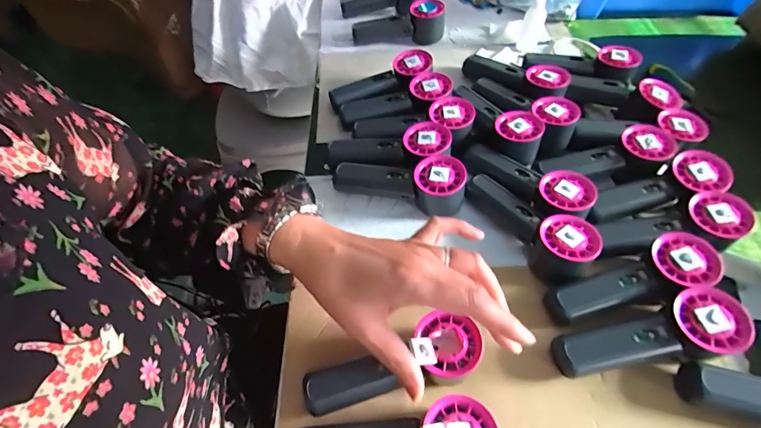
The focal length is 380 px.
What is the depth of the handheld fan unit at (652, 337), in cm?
34.6
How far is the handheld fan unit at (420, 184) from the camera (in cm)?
45.9
